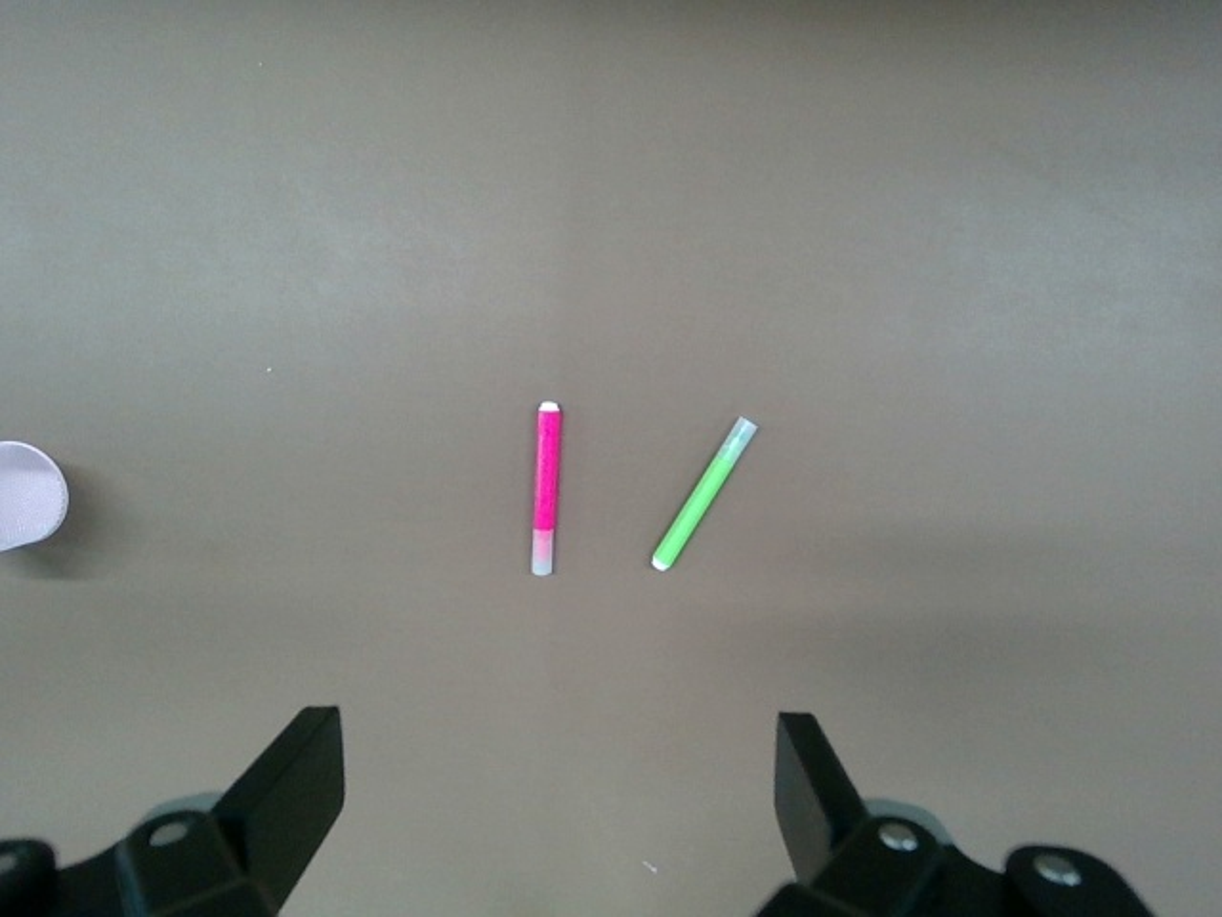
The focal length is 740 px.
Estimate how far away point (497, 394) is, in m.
0.563
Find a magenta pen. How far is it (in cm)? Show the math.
Position in the image: (548, 488)
Endpoints: (543, 576), (549, 402)
Size in pixels = √((549 - 543)² + (576 - 402)²) = 174 px
Physical size ≈ 13.4 cm
Depth = focal length × physical size / size in pixels = 740 × 13.4 / 174 = 57.0 cm
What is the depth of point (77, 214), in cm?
55.3
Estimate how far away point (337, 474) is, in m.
0.574
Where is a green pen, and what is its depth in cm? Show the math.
Position in the image: (703, 495)
Endpoints: (657, 568), (749, 420)
Size in pixels = √((749 - 657)² + (568 - 420)²) = 174 px
Physical size ≈ 13.2 cm
Depth = focal length × physical size / size in pixels = 740 × 13.2 / 174 = 56.1 cm
